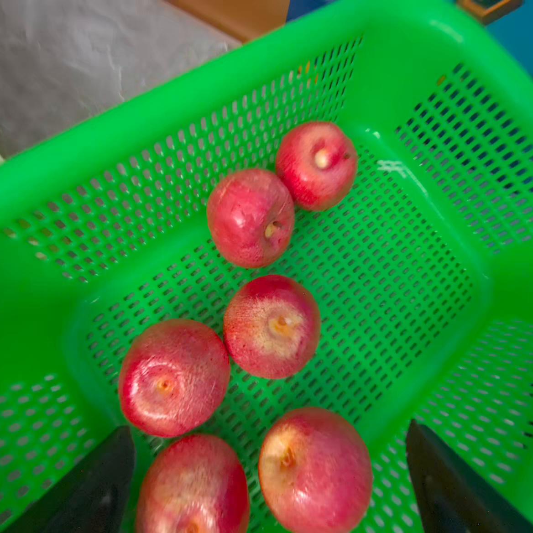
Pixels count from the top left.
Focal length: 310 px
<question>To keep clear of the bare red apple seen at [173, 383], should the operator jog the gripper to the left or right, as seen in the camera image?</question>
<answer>Right.</answer>
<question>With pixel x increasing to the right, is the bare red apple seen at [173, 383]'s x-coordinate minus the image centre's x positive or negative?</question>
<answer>Negative.</answer>
